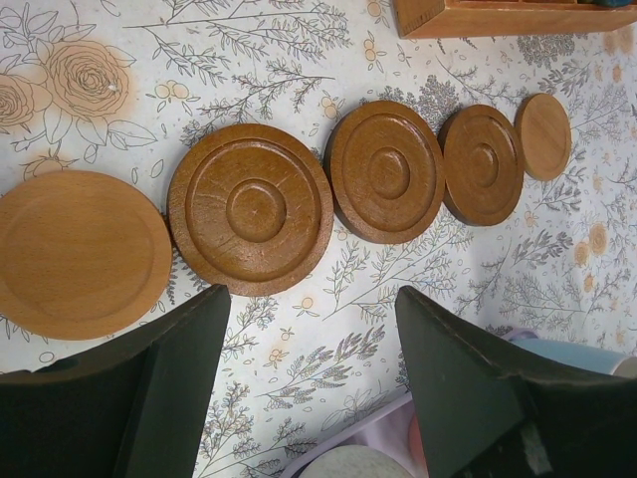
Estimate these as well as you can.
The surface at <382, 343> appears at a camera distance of twelve inches.
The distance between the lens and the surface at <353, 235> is twelve inches.
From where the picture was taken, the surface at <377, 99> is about twelve inches away.
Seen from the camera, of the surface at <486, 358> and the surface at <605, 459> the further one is the surface at <486, 358>.
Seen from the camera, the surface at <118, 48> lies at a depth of eight inches.
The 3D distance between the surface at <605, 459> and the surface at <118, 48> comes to ten inches.
